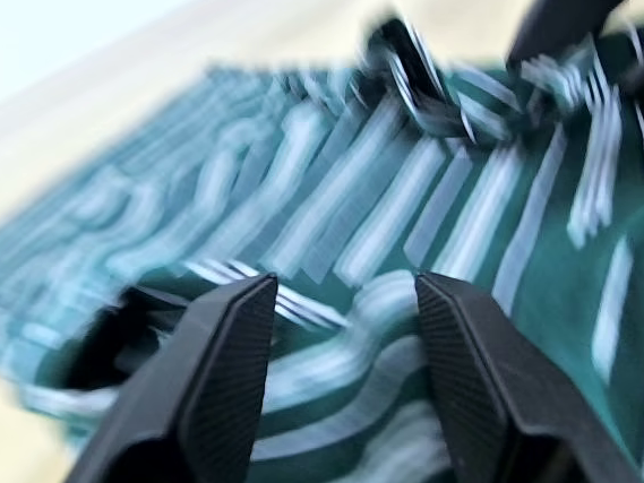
Let me know whether pixel 186,138 is farther from the camera than 0.1 m. Reply YES or NO.
YES
I need to know if pixel 557,10 is closer than 0.2 m to the camera. Reply YES or NO.
YES
From this vantage point, how far off is pixel 254,296 in metres?
Close to 0.075 m.
nearer the camera? pixel 508,284 or pixel 587,33
Pixel 508,284, it seems.
what depth is pixel 570,134 at
In metres, please.
Roughly 0.144 m from the viewpoint.
Tell me the distance from the camera to pixel 260,380. In metres, please.
It's 0.076 m away.
What is the true 3D distance from pixel 570,134 to pixel 260,380 in metres?
Approximately 0.152 m.
